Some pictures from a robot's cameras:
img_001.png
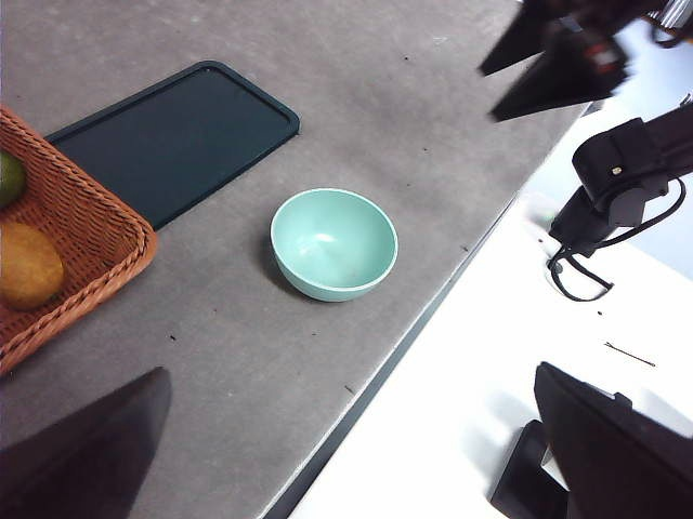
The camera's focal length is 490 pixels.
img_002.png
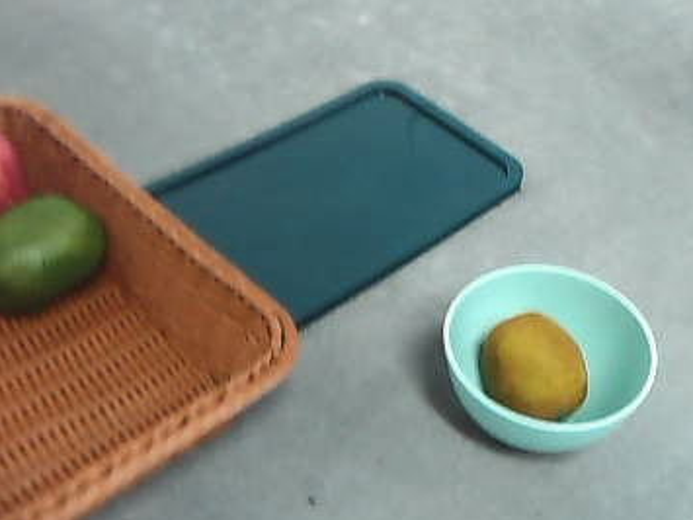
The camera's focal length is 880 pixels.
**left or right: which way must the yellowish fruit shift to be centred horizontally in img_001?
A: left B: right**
B

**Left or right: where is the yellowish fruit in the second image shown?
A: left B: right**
B

